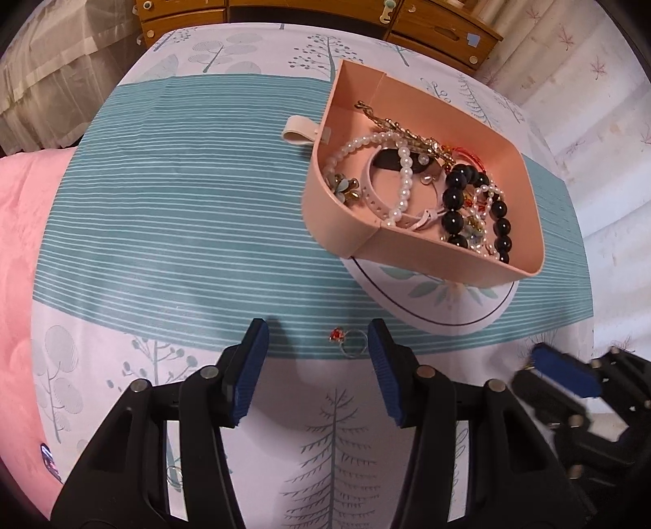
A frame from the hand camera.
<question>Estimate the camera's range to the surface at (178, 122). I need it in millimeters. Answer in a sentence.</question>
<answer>From the viewpoint of this photo, the surface at (178, 122) is 156 millimeters away.</answer>
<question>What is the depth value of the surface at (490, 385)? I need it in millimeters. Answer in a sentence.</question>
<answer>The surface at (490, 385) has a depth from the camera of 62 millimeters.</answer>
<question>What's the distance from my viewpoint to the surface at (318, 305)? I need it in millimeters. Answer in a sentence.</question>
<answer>The scene depth at the surface at (318, 305) is 137 millimeters.</answer>
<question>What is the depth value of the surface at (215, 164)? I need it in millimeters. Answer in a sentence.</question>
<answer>The range from the camera to the surface at (215, 164) is 151 millimeters.</answer>
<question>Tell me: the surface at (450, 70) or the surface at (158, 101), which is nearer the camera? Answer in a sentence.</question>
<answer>Measured from the camera, the closer of the surface at (450, 70) and the surface at (158, 101) is the surface at (158, 101).</answer>
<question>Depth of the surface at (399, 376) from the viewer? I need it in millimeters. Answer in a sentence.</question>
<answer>From the lens, the surface at (399, 376) is about 76 millimeters away.</answer>
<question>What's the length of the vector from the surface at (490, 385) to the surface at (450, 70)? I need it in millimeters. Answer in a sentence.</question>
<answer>The distance separating the surface at (490, 385) and the surface at (450, 70) is roughly 413 millimeters.</answer>
